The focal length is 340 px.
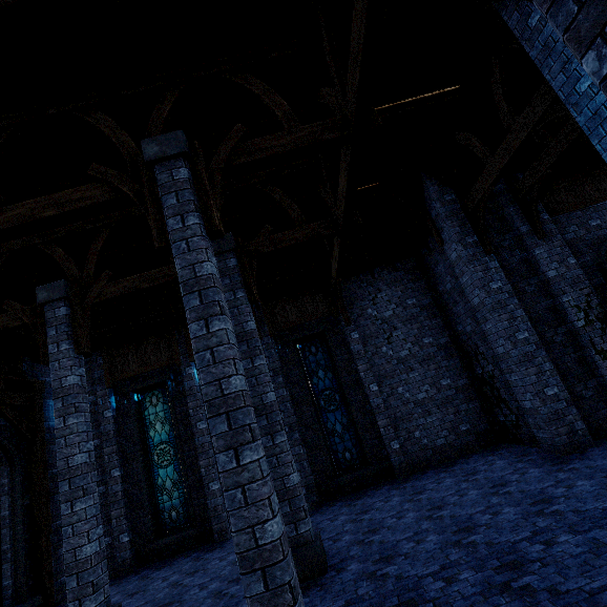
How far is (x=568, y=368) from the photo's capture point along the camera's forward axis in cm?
858

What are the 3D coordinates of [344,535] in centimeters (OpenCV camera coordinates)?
(93, 522, 740)

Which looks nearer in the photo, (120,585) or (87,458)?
(87,458)

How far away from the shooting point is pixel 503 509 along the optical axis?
6034 mm

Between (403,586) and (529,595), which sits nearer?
(529,595)

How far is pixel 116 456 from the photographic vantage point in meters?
11.2

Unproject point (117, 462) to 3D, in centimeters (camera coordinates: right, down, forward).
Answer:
(-615, 528, 1110)

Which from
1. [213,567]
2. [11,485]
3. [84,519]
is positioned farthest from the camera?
[11,485]

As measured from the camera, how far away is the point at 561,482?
20.9 ft

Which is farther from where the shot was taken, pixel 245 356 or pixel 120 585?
pixel 120 585

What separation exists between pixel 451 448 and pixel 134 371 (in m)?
11.2

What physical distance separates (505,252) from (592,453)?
5432mm

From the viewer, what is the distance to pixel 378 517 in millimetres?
7805

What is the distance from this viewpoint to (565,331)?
29.2 feet

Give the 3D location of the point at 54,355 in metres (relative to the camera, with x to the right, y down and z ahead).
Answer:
(-5.44, 1.15, 7.43)

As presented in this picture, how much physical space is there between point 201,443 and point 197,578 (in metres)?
3.92

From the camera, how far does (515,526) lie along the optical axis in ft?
17.4

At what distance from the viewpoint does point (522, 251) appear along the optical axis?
9.69 m

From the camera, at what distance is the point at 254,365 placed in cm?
720

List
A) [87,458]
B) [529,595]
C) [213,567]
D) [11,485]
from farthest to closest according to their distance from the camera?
[11,485] > [213,567] > [87,458] > [529,595]

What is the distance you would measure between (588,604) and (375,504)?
6.05 metres

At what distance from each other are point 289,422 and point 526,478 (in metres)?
6.75

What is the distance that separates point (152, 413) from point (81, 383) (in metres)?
5.10
